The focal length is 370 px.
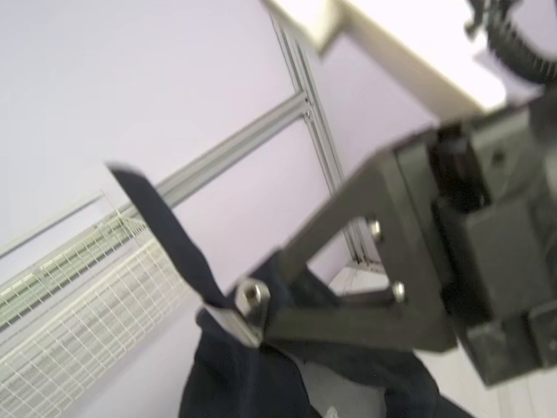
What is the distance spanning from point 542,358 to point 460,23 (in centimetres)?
10.0

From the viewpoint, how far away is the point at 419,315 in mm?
117

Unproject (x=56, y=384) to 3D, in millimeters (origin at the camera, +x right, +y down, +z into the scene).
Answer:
(-303, 229, 534)

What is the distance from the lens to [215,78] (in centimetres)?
67.9

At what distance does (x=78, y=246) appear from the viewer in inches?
21.15

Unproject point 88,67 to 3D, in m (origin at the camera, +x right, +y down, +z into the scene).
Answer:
(-0.246, -0.171, 0.554)

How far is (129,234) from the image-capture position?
1.899 ft

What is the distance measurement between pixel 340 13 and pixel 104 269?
0.537m

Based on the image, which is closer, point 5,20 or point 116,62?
point 5,20

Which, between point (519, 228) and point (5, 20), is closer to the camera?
point (519, 228)

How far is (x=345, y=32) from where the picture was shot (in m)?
0.133

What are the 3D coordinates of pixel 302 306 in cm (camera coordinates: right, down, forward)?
(1.0, 3.6, 14.2)

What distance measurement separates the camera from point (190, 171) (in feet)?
2.075

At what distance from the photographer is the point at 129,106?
58.9cm

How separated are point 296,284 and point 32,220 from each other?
0.487 metres

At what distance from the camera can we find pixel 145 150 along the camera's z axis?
60.6cm

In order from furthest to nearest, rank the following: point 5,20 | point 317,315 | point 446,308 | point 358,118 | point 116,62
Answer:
point 358,118 → point 116,62 → point 5,20 → point 317,315 → point 446,308

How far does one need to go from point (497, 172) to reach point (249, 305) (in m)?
0.093

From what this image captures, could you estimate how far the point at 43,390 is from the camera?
524mm

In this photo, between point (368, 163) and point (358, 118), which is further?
point (358, 118)

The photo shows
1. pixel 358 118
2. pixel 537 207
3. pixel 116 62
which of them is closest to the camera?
pixel 537 207

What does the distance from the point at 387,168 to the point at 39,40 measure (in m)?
0.544

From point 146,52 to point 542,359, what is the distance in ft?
2.058
